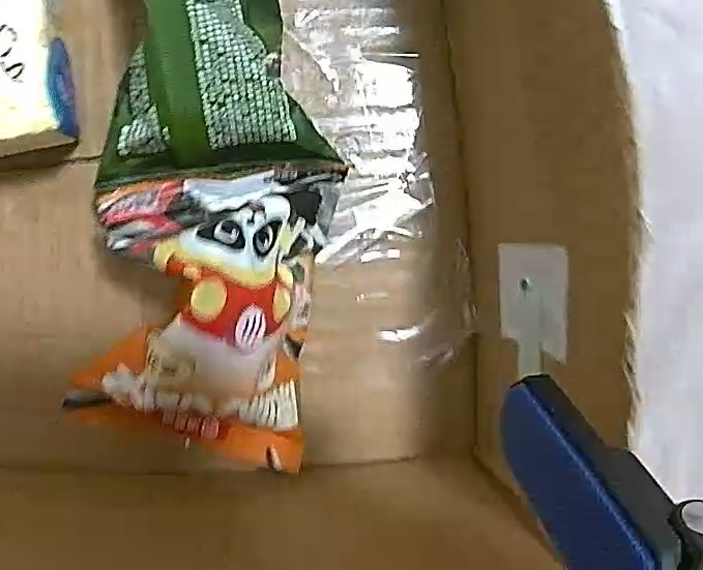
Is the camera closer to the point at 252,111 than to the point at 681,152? Yes.
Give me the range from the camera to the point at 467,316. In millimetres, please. About 245 millimeters.
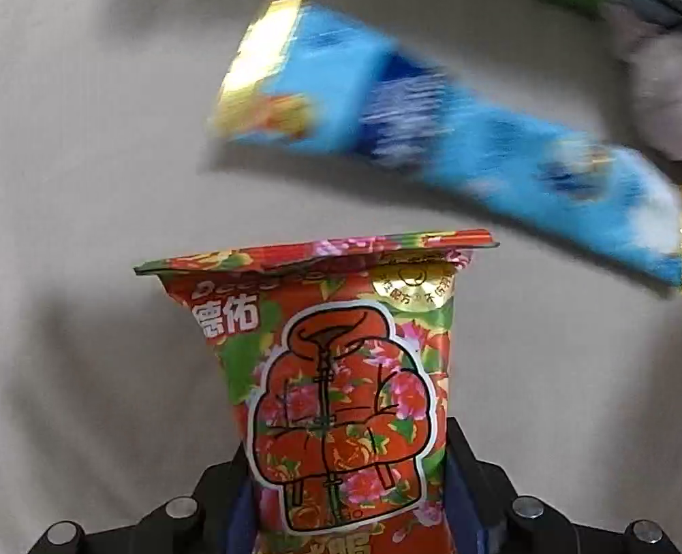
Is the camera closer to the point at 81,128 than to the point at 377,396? No.
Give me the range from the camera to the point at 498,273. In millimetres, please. About 174 millimeters.
